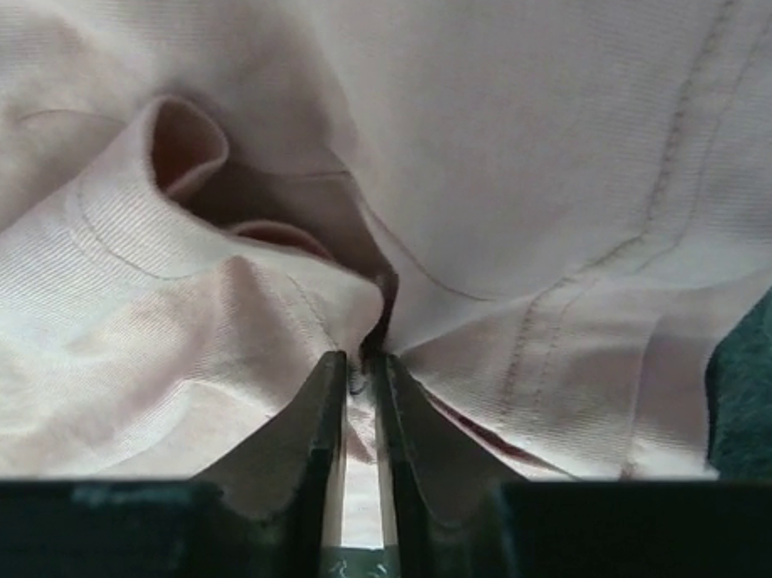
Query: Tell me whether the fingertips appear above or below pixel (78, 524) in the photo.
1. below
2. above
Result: 2. above
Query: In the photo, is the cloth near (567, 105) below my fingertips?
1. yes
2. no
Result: 2. no
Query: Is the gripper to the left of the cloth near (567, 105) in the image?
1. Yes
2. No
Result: 1. Yes
